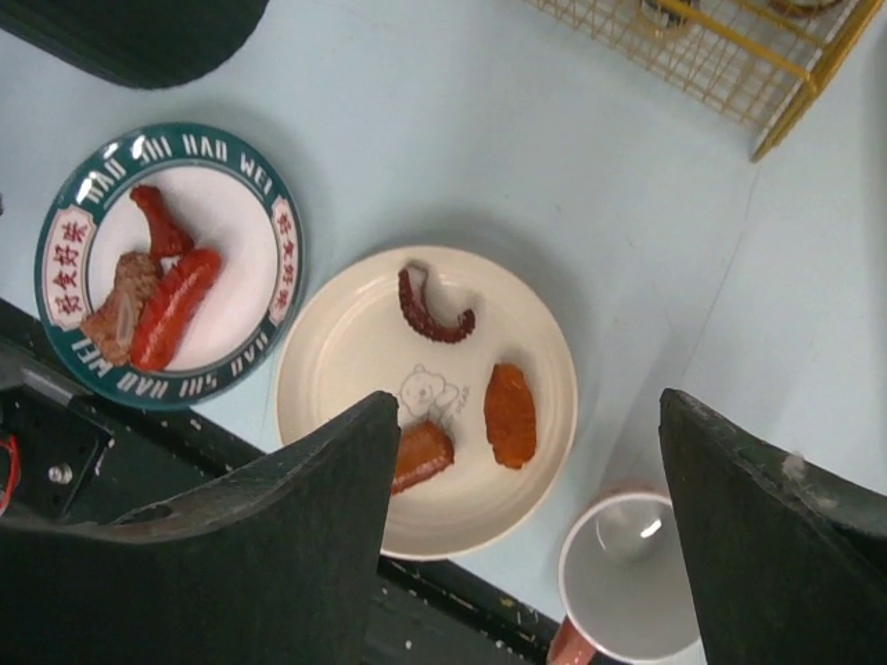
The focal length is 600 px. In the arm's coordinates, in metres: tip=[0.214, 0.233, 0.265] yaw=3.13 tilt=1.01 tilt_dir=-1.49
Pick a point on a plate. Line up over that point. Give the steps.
Plate: pixel (355, 352)
Going straight down, the gripper lands at: (580, 405)
Gap right in the picture ≈ -0.154 m
Gap up in the picture ≈ 0.035 m
Picture right, in the arm's axes = (cos(yaw), sin(yaw)) = (cos(3.13), sin(3.13)) = (-1.000, 0.012)
Picture up, in the arm's axes = (-sin(yaw), cos(yaw)) = (-0.012, -1.000)
Move = gap right × picture right + gap up × picture up = -0.154 × (-1.000, 0.012) + 0.035 × (-0.012, -1.000) = (0.154, -0.037) m
New position = tip + move = (0.214, 0.233) + (0.154, -0.037) = (0.368, 0.196) m
Distance to move = √(0.154² + (-0.037)²) = 0.158 m
Lined up before moving (within 0.02 m)? 0.158 ≥ 0.02, so no
